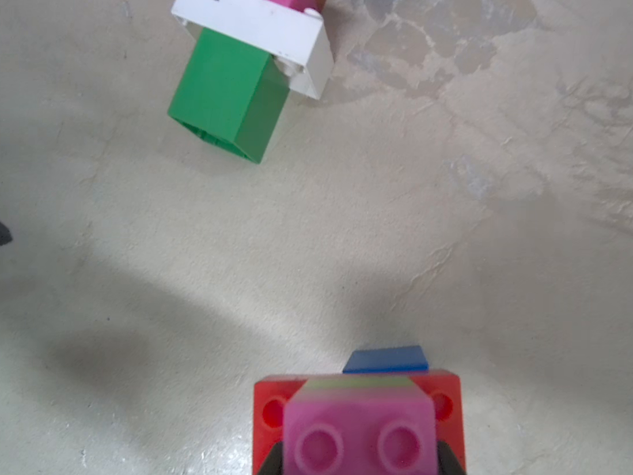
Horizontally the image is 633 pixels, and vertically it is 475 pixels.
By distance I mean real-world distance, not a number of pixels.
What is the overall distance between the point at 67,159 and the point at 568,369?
10.44 inches

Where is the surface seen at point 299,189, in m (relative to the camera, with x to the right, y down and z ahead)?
(-0.007, -0.022, 0.195)

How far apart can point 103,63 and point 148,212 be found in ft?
0.261

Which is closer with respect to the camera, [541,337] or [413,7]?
[541,337]

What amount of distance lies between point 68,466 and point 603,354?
0.847ft

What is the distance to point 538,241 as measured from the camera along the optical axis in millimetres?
170

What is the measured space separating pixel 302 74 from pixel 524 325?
0.147 meters

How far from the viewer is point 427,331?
17.7 centimetres

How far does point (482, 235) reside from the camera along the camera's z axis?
17.5 centimetres

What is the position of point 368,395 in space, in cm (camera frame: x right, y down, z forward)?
(1.2, 3.4, 8.8)

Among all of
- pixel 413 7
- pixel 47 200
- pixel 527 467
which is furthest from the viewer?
pixel 47 200

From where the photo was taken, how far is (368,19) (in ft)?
0.644

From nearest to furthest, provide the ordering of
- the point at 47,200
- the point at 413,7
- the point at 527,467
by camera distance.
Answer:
the point at 527,467
the point at 413,7
the point at 47,200

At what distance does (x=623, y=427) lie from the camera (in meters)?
0.156

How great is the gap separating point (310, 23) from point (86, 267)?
156 millimetres

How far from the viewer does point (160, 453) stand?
0.195m

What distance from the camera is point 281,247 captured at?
0.194 metres

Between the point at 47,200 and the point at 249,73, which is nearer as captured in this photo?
the point at 249,73

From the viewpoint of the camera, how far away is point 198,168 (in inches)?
8.11

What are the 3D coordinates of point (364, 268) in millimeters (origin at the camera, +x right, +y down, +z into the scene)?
(24, 14, 185)

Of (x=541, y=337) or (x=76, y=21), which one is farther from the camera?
(x=76, y=21)

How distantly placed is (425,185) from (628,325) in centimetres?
10.9

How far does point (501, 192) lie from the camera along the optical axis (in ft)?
0.576
